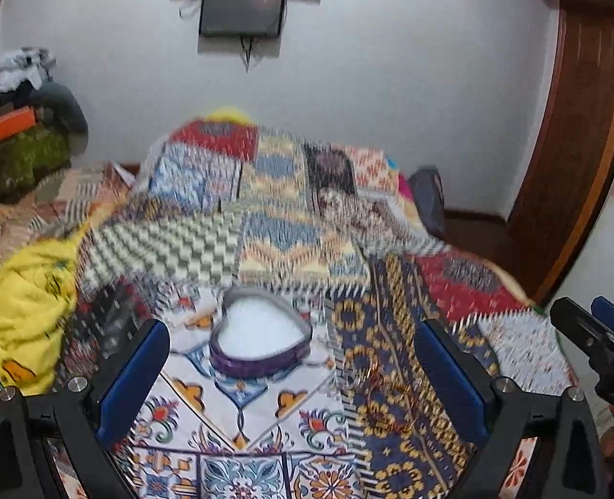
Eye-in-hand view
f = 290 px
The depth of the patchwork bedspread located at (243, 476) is 6.8 in.
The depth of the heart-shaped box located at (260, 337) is 10.8 in.
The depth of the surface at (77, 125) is 44.9 in.
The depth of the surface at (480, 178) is 70.3 in.
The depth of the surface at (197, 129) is 28.7 in.
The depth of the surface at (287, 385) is 10.2 in.
